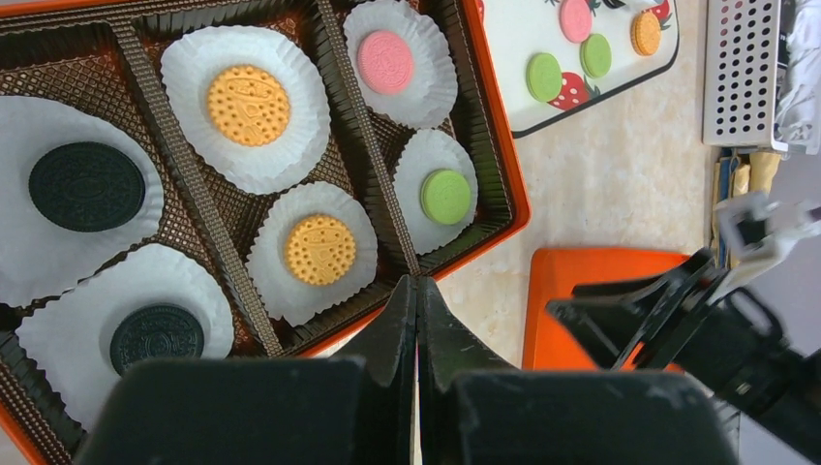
pointing line of jaws within 50 mm of the green cookie at 445,189
no
How far forward must the end effector still travel before its fingertips come level with the black disc at 86,184?
75 mm.
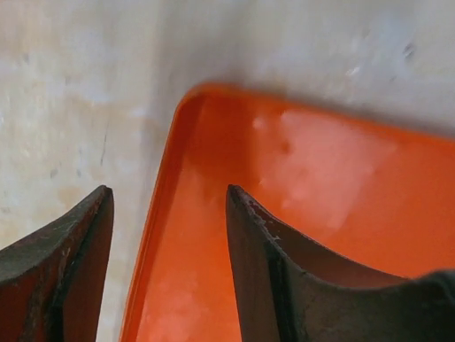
How far forward must the end effector still travel before its fingertips come level with the orange plastic lid at 419,202?
9 mm.
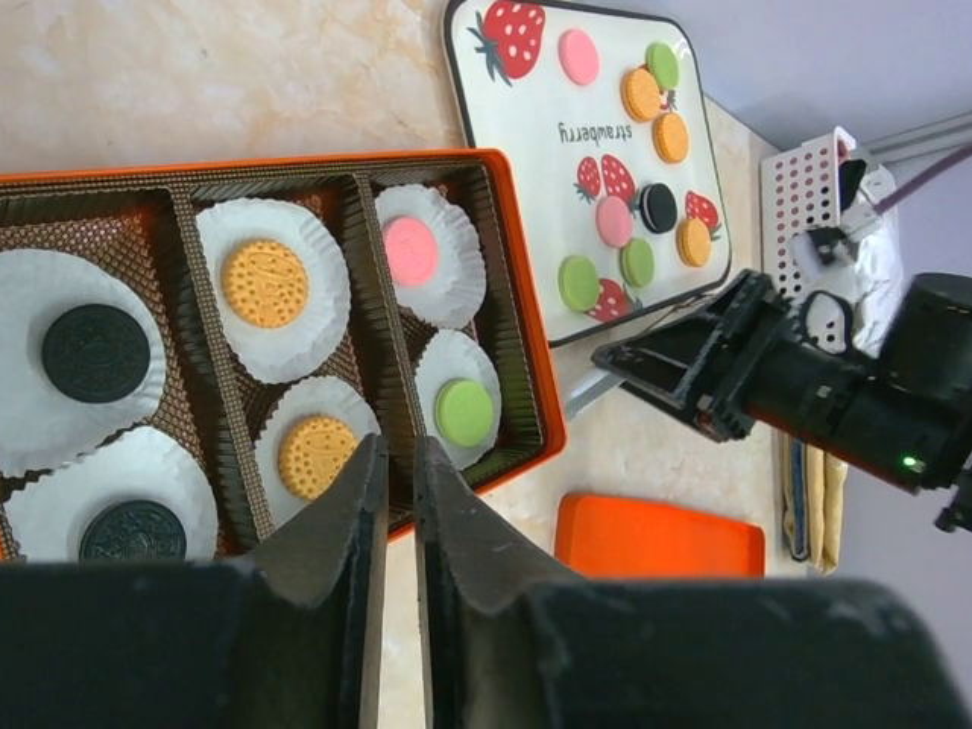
How far forward must the end effector still travel before its fingertips come level with the pink cookie at 409,236?
255 mm.
